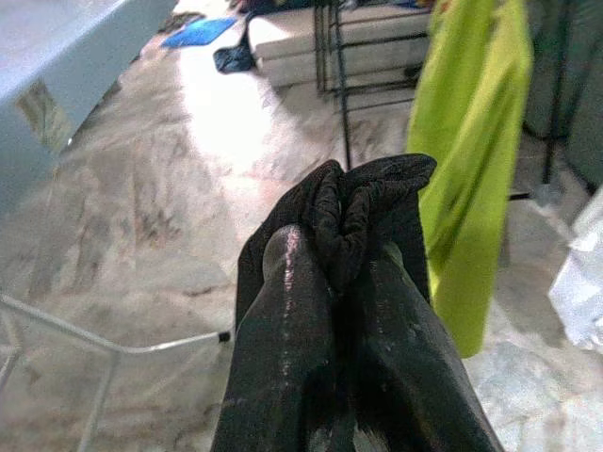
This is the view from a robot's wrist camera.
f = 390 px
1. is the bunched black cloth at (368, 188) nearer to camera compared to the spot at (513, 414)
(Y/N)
Y
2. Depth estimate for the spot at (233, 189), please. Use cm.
The depth is 122.9 centimetres.
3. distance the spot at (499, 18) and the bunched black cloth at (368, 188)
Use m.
0.354 metres or so.
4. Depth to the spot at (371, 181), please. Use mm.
It's about 94 millimetres away.
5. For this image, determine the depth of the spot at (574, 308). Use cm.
It's 73.3 centimetres away.
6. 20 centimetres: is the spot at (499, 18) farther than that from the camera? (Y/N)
Y
